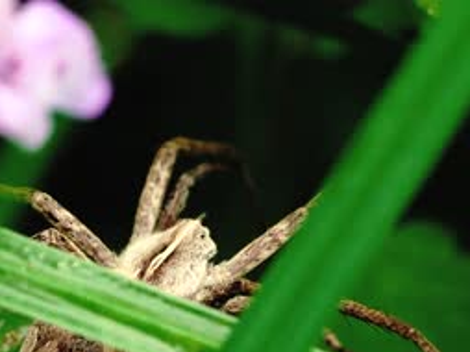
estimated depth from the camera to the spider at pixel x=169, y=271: 9.8 cm
